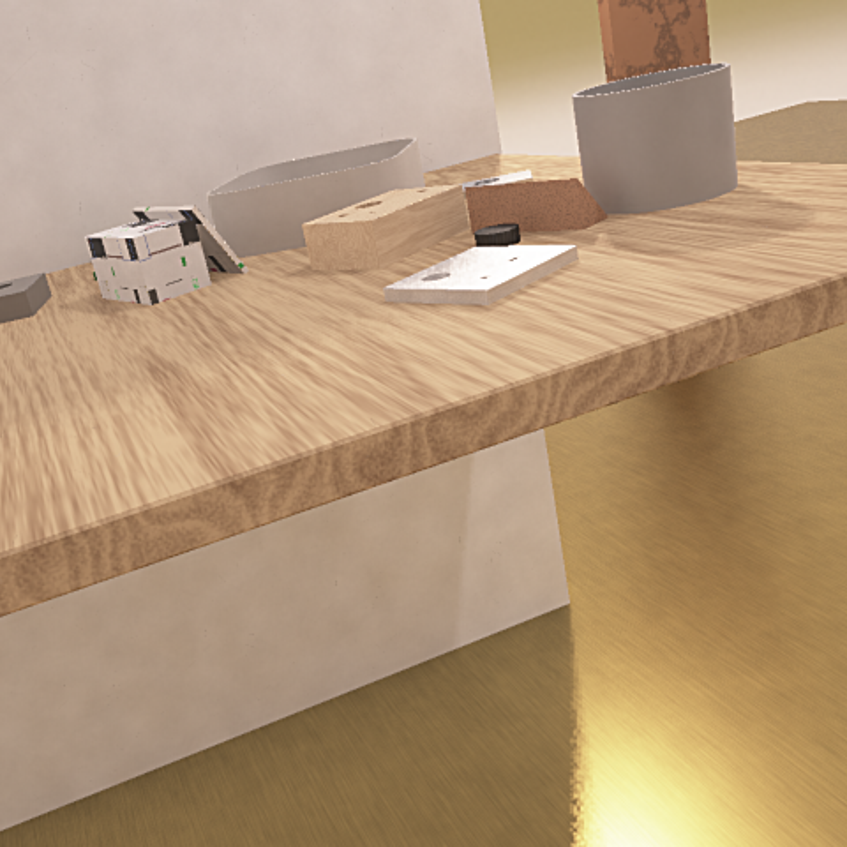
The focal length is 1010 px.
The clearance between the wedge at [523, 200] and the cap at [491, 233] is 2cm.
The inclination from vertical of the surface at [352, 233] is 0 deg.
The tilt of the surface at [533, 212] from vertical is 0 deg.
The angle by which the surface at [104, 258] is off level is 90 deg.
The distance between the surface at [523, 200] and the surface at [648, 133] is 11cm.
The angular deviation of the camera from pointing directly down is 69 deg.
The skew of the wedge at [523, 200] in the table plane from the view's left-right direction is 40 deg.
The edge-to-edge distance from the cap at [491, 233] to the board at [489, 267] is 3cm.
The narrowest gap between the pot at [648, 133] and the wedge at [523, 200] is 1cm.
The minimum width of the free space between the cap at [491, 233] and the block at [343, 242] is 5cm.
